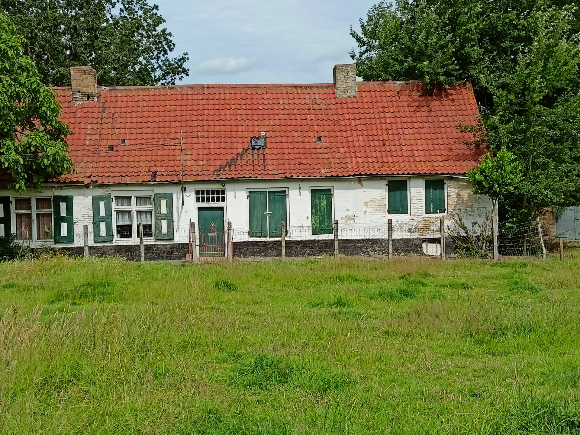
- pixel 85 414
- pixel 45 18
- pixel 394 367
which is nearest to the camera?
pixel 85 414

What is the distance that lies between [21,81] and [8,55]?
0.77 m

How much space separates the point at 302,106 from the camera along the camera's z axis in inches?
885

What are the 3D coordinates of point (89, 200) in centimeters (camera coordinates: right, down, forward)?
(-674, -57, 1955)

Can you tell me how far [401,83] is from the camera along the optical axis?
2297 centimetres

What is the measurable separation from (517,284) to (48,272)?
10591 mm

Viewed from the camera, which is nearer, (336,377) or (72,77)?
(336,377)

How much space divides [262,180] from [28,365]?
45.1 ft

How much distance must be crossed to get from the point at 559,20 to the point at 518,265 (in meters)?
9.12

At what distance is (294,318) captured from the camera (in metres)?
9.48

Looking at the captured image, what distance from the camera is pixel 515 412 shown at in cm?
535

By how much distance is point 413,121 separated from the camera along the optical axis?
21641mm

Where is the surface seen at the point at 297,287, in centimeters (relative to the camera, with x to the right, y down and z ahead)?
(16, 153, 1275)

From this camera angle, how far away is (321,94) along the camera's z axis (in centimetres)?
2295

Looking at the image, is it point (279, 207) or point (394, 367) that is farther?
point (279, 207)

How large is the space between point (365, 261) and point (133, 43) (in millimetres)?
22482

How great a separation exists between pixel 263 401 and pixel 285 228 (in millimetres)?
13872

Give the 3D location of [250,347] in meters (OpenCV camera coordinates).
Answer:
(-0.52, 1.72, 7.71)

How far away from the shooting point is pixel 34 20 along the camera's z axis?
94.9 feet

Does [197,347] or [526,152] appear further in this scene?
[526,152]

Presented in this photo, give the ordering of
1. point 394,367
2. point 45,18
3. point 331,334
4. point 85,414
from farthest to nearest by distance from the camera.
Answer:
point 45,18, point 331,334, point 394,367, point 85,414

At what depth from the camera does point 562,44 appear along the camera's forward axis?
18.6 metres

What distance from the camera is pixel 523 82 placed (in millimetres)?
18656
